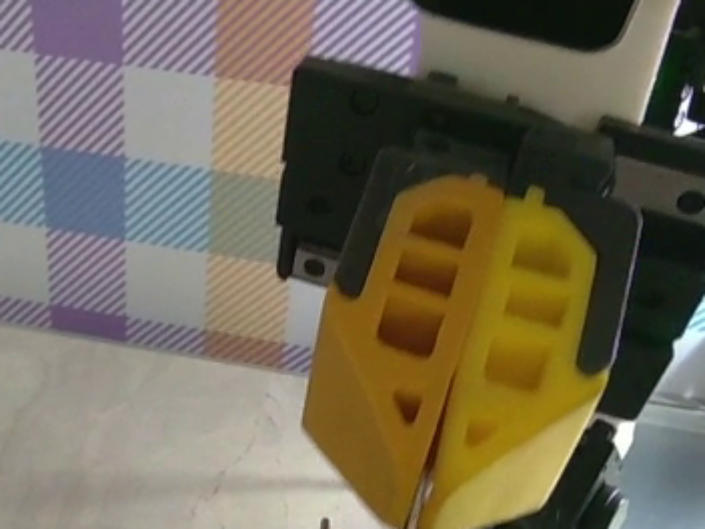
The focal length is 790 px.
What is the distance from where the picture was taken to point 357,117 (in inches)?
6.87

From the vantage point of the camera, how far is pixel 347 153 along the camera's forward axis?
18.1 cm

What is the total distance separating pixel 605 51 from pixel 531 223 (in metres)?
0.044

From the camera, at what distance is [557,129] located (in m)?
0.172

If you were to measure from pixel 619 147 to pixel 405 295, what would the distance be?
2.75 inches

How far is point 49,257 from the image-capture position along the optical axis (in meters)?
0.831

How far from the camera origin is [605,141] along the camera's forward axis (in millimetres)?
171

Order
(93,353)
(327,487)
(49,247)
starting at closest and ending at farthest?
(327,487)
(93,353)
(49,247)

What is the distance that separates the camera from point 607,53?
0.555 ft

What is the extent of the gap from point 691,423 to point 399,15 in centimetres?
46.8

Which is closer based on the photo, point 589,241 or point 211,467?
point 589,241

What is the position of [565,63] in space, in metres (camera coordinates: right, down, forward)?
(0.045, -0.042, 0.173)

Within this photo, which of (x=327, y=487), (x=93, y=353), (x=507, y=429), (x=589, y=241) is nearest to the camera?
(x=507, y=429)

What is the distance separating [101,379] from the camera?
0.704 m

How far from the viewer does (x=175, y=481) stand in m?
0.590

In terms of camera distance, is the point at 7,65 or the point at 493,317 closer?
the point at 493,317

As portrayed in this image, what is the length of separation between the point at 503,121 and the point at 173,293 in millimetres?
702

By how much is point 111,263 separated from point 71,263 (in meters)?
0.046

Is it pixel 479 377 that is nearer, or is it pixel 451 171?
pixel 479 377

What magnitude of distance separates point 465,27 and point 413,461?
9.6 cm

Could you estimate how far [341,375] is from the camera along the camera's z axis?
13.4cm

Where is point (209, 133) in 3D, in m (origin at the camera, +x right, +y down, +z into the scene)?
(-0.137, -0.124, 0.760)

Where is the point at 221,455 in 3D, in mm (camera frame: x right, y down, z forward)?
(-107, 156, 626)
